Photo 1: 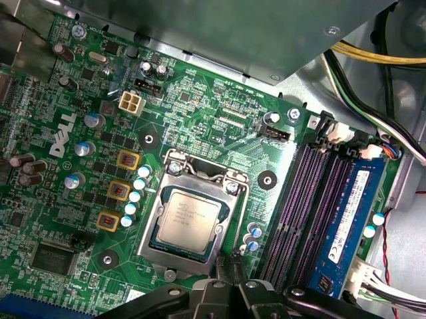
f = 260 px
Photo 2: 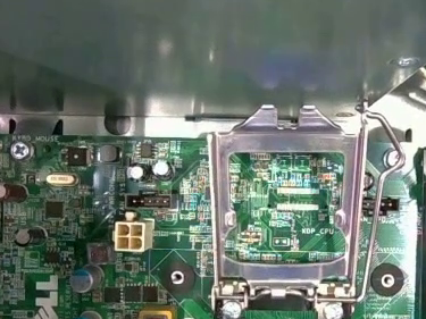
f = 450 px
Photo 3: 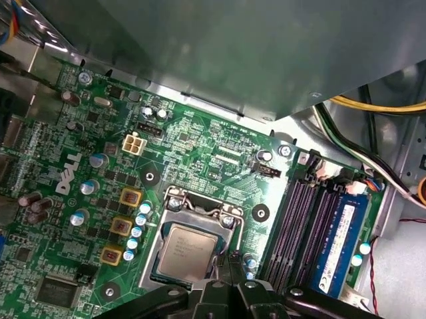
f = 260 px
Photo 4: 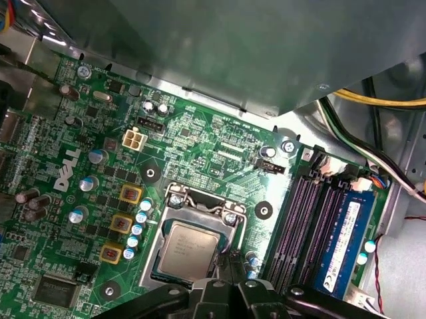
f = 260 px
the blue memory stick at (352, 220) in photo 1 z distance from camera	0.14 m.
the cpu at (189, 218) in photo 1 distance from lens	0.15 m.
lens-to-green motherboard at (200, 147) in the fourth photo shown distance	0.16 m.
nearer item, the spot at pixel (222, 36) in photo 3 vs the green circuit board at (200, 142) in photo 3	The spot at pixel (222, 36) in photo 3.
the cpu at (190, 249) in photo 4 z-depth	0.16 m.
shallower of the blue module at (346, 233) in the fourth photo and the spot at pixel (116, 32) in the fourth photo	The spot at pixel (116, 32) in the fourth photo.
